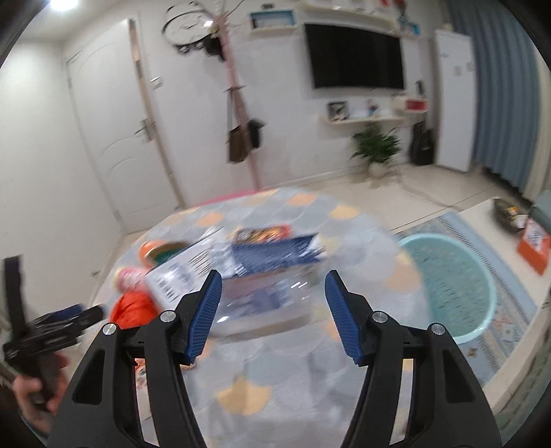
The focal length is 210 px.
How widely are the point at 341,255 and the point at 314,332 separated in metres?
0.123

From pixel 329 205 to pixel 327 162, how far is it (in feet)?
5.539

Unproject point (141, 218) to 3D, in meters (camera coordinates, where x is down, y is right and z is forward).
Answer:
(-0.055, -1.337, 1.812)

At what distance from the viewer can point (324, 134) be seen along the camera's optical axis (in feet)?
5.820

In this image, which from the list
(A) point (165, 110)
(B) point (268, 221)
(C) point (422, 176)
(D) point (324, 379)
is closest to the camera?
(D) point (324, 379)

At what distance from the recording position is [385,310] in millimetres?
216

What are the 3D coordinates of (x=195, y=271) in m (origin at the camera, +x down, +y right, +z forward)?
(0.056, -0.095, 0.235)

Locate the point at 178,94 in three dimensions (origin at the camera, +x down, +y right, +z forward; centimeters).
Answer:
(-102.4, -76.3, 131.7)

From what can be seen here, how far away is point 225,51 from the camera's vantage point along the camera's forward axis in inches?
41.34

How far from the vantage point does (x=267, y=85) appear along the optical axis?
1442 millimetres

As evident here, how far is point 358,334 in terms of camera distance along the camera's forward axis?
61mm

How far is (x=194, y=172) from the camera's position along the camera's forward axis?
1724mm

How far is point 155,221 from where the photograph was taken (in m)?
1.863

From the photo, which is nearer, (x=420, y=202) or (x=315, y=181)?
(x=420, y=202)

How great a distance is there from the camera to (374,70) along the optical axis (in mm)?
1414

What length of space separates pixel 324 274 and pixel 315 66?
5.713 feet

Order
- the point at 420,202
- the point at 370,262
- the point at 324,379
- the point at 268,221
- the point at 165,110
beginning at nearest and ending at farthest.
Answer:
1. the point at 324,379
2. the point at 370,262
3. the point at 268,221
4. the point at 165,110
5. the point at 420,202

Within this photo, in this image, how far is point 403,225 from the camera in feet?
4.423

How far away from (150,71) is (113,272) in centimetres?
165.1

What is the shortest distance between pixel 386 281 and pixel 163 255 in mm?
319

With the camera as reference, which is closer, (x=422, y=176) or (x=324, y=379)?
(x=324, y=379)

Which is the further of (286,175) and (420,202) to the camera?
(286,175)

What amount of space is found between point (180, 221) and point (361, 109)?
1.939m
